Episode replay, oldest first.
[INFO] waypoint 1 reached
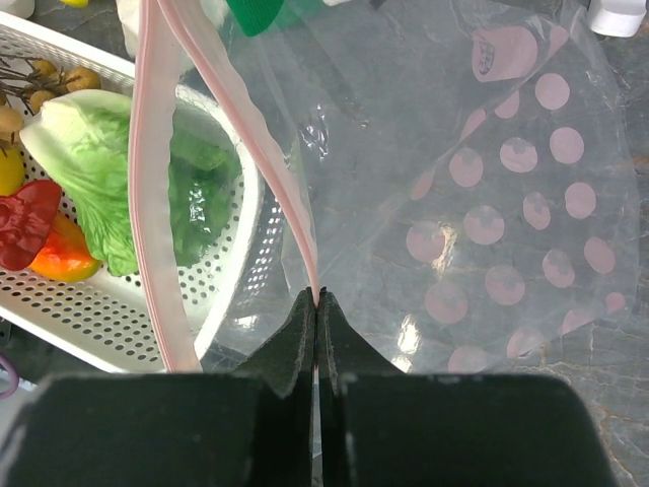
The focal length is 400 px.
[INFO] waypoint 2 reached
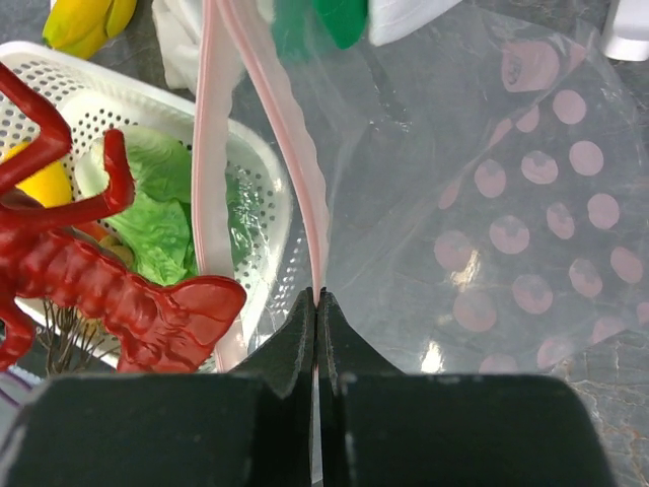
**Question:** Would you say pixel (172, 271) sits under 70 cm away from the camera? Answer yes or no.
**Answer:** Yes

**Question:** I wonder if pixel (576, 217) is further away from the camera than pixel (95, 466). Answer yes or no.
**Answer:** Yes

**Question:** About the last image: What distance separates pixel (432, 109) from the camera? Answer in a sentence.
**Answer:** It's roughly 34.8 cm from the lens.

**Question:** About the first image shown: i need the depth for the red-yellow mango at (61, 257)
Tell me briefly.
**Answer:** 37.2 cm from the camera.

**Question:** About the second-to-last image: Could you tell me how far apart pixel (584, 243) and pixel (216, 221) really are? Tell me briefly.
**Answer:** 31.5 cm

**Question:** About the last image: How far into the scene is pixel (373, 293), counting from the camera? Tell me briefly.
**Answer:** Roughly 37.6 cm.

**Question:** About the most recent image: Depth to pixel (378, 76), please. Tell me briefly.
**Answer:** Maybe 35.7 cm.

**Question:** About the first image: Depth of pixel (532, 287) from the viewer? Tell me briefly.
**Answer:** 33.1 cm from the camera.

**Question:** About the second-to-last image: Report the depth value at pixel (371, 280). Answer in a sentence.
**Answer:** It's roughly 36.0 cm from the lens.

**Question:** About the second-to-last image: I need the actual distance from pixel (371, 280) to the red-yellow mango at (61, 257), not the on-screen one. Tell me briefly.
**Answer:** 29.3 cm

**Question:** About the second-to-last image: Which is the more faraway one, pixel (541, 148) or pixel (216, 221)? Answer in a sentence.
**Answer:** The farther one is pixel (216, 221).

